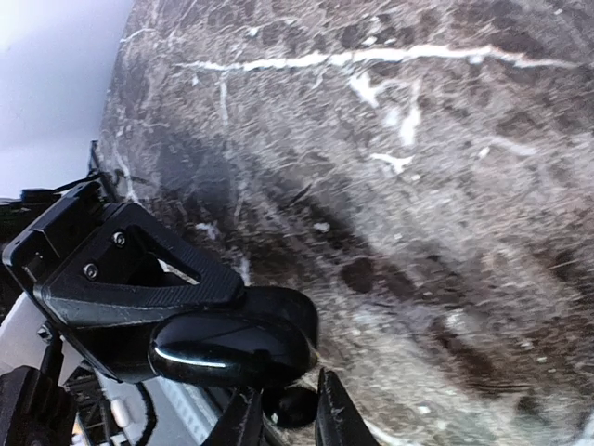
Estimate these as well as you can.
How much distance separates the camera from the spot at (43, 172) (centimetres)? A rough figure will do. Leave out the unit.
46
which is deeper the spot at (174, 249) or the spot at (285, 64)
spot at (285, 64)
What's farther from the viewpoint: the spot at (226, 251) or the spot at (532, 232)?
spot at (226, 251)
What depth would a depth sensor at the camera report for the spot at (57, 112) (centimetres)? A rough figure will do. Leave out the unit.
42
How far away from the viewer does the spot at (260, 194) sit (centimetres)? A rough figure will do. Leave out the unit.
18
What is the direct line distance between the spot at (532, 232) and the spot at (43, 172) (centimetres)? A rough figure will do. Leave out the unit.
66
